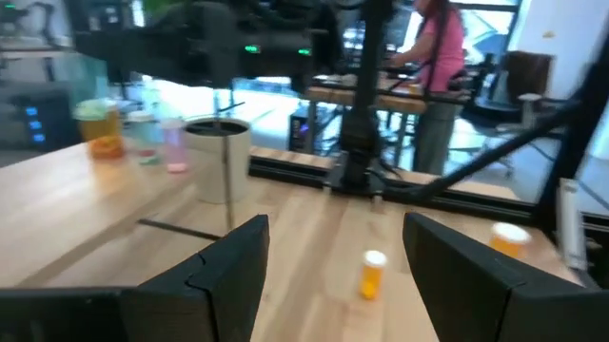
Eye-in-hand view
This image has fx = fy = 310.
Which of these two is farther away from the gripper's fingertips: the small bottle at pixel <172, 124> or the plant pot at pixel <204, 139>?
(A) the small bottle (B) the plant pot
B
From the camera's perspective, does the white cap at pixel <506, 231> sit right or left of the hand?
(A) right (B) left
A
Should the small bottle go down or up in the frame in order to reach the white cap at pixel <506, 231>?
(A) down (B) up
A
